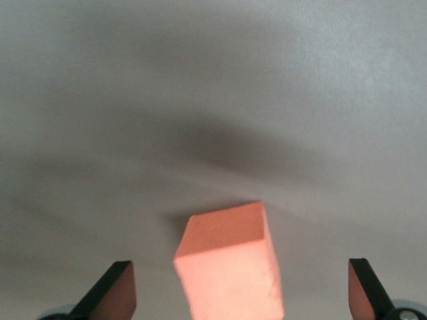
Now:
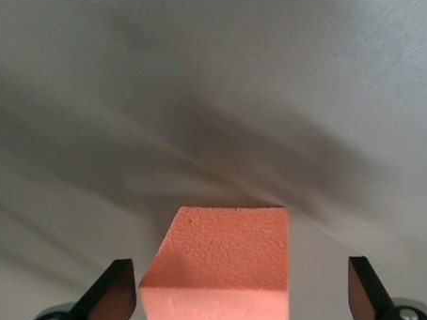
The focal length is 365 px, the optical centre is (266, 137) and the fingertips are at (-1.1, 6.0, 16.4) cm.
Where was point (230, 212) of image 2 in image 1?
[225, 211]
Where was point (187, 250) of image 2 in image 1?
[199, 237]
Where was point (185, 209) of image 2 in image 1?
[197, 213]
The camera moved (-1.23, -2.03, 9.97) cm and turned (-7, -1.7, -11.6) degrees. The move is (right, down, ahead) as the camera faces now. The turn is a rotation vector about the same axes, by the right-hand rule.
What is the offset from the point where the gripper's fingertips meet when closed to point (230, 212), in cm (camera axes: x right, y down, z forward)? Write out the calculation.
Match in image 1: (225, 211)
Lens distortion: small
Without the rotation = (225, 211) rotated by (7, 1.7, 11.6) degrees = (227, 157)
Parallax in y = 157 - 212 = -55 px
Pixels from centre = 157 - 137 = 20 px
Depth = (focal length * move down - pixels from centre * move ahead) / parallax = (365 * (-2.03) - 20 * 9.97) / (-55) = (-740.95 - 199.4) / (-55) = -940.35 / (-55) = 17.1 cm
Right of the camera = (x - centre x) * depth / focal length = (230 - 266) * 17.1 / 365 = -1.7 cm
Down from the camera = (y - centre y) * depth / focal length = (212 - 137) * 17.1 / 365 = 3.5 cm
Offset = (right, down, depth) - fingertips = (-1.7, 3.5, 17.1) - (-1.1, 6.0, 16.4) = (-0.6, -2.5, 0.7) cm
Between the fingers? no
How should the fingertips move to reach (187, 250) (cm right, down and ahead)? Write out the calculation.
Match in image 1: (199, 237)
Lens distortion: small
Without the rotation = (199, 237) rotated by (7, 1.7, 11.6) degrees = (198, 176)
Parallax in y = 176 - 250 = -74 px
Pixels from centre = 176 - 137 = 39 px
Depth = (focal length * move down - pixels from centre * move ahead) / parallax = (365 * (-2.03) - 39 * 9.97) / (-74) = (-740.95 - 388.83) / (-74) = -1129.78 / (-74) = 15.3 cm
Right of the camera = (x - centre x) * depth / focal length = (187 - 266) * 15.3 / 365 = -3.3 cm
Down from the camera = (y - centre y) * depth / focal length = (250 - 137) * 15.3 / 365 = 4.7 cm
Offset = (right, down, depth) - fingertips = (-3.3, 4.7, 15.3) - (-1.1, 6.0, 16.4) = (-2.2, -1.3, -1.1) cm
Between the fingers? maybe
